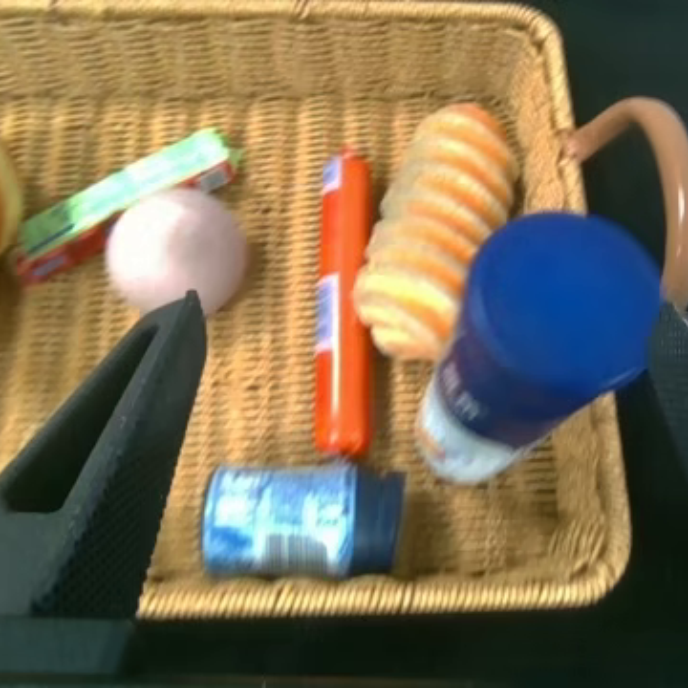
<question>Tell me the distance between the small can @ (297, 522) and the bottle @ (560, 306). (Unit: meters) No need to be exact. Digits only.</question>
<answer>0.15</answer>
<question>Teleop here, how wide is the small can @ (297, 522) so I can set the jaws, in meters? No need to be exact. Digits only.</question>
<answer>0.04</answer>
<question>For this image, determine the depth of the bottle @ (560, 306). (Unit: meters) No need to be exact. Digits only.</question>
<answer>0.15</answer>
